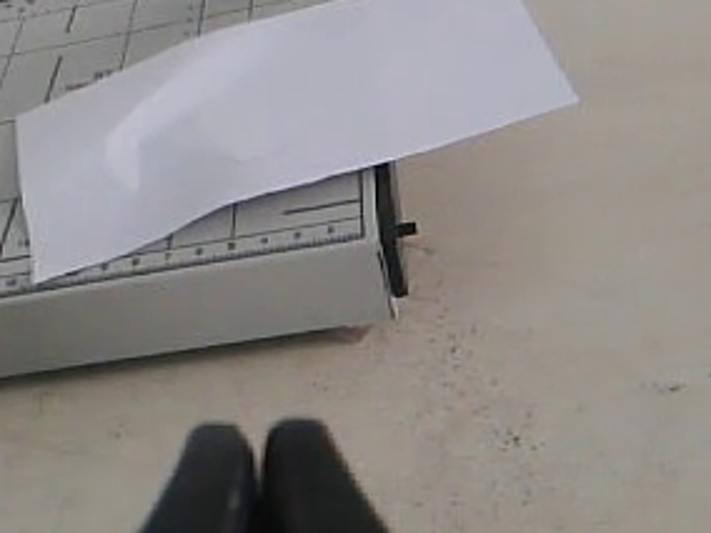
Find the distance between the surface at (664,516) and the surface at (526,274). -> 9.7 cm
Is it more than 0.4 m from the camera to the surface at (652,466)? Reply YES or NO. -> NO
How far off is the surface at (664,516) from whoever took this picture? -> 31.5 cm
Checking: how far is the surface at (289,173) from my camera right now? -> 38.6 cm
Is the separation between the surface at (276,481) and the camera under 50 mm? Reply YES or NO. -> NO
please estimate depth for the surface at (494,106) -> 36.9 cm
